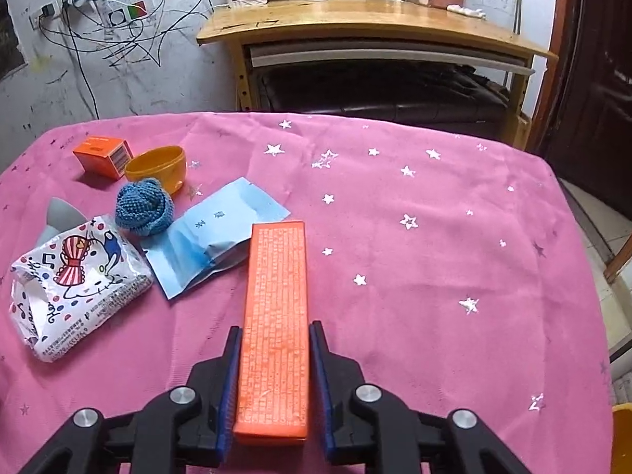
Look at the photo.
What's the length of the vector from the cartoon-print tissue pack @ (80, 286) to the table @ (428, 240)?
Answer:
7.2 inches
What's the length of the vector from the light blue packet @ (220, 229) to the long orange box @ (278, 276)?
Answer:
1.8 inches
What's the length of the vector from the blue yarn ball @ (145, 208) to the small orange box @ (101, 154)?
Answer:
3.8 inches
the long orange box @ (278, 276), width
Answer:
0.9 inches
